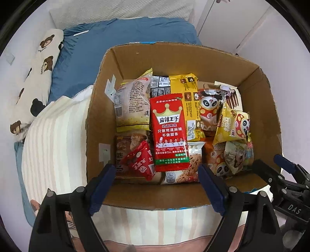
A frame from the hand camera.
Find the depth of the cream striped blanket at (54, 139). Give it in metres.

~0.199 metres

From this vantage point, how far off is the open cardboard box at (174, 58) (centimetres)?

~19.0 centimetres

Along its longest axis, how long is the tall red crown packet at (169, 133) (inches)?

~5.2 inches

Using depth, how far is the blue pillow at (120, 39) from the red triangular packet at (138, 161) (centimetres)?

~93.4 centimetres

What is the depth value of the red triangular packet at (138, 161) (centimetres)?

~18.5 centimetres

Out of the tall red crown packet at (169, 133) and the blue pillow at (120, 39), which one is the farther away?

the blue pillow

